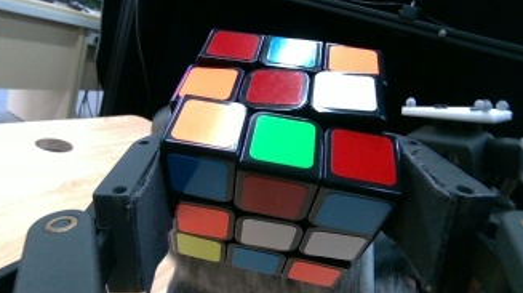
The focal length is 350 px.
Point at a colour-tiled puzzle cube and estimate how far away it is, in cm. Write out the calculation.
Pixel: (279, 151)
Edge pixels: (163, 135), (399, 177)
Apparent span = √((399 − 163)² + (177 − 135)²) = 240 px
Actual span ≈ 6.0 cm
Distance = focal length × actual span ÷ apparent span = 350 × 6.0 ÷ 240 = 8.8 cm
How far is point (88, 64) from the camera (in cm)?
185.4
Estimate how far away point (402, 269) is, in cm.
16.5
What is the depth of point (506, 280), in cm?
6.3
